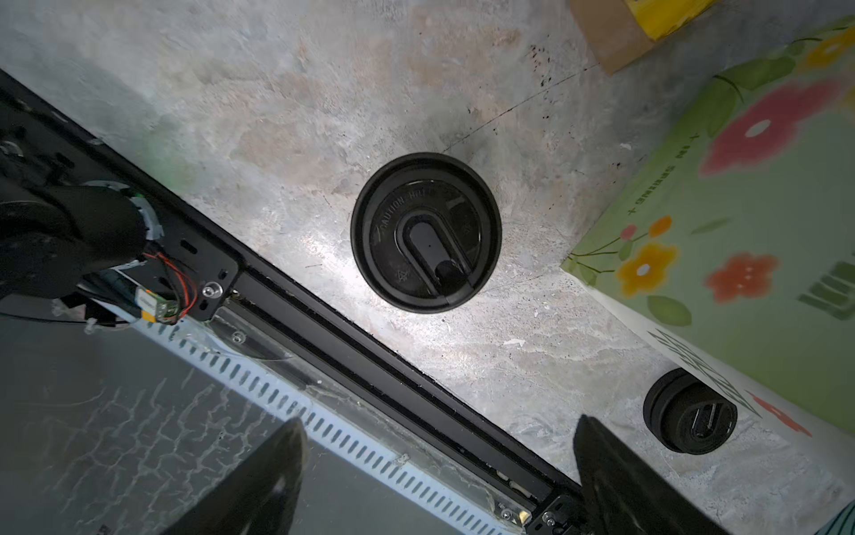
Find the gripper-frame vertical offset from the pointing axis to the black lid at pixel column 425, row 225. 31 mm up
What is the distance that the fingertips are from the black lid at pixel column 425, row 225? 97 mm
